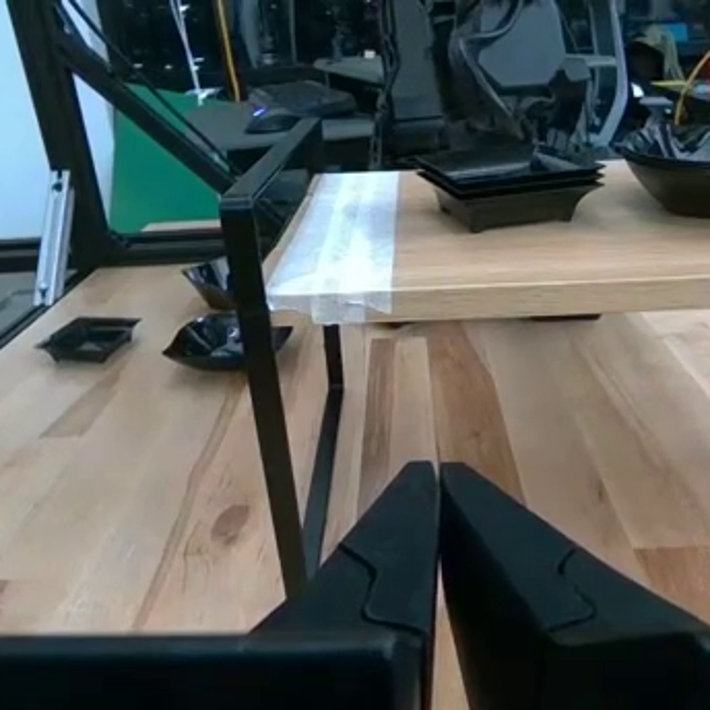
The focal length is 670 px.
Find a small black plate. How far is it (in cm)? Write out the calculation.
Position in the image: (89, 339)
Edges: (46, 340), (131, 340)
Apparent span = 131 − 46 = 85 px
Real span ≈ 7.2 cm
Distance from the camera = focal length × real span / apparent span = 670 × 7.2 / 85 = 56.8 cm
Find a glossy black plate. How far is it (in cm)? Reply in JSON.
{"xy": [205, 347], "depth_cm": 49.8}
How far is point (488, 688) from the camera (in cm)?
7.5
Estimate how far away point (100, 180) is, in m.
0.73
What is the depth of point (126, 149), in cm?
131.4
